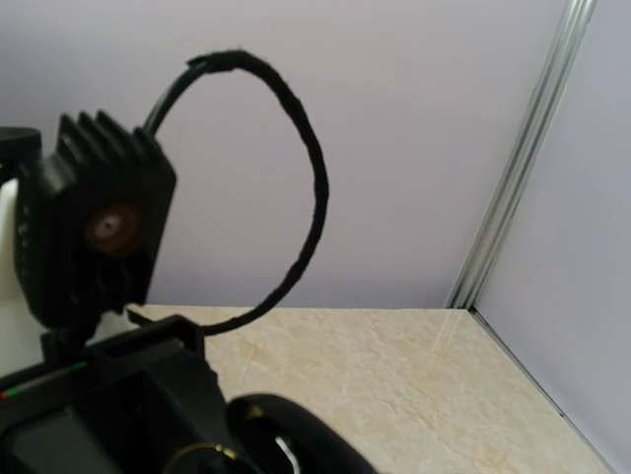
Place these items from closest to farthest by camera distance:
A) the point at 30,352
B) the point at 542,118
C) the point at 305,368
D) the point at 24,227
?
1. the point at 24,227
2. the point at 30,352
3. the point at 305,368
4. the point at 542,118

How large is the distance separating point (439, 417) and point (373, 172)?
0.346m

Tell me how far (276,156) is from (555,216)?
43.5 cm

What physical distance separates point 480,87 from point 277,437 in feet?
2.303

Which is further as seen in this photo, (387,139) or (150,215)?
(387,139)

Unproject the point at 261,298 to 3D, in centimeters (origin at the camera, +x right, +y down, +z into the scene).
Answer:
(-7.4, 9.3, 76.1)

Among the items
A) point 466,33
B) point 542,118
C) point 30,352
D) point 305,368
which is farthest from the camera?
point 542,118

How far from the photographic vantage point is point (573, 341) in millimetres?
679

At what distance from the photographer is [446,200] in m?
0.790

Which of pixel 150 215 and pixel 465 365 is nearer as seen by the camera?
pixel 150 215

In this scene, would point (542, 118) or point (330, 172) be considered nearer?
point (330, 172)

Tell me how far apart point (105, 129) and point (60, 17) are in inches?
18.80

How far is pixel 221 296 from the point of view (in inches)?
28.93

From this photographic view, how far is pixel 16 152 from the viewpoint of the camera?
0.178 metres

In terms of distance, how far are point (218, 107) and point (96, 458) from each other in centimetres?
52.5

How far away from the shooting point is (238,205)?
0.669 metres

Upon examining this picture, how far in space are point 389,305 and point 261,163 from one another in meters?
0.365

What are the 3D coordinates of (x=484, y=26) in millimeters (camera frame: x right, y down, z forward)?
(245, -297, 656)

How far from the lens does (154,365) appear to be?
5.99 inches

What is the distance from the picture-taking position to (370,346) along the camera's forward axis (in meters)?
0.681

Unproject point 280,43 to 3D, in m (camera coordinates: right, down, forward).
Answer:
(-0.036, -0.232, 0.580)

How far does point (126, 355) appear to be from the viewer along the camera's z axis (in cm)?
16.5

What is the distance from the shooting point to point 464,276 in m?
0.875
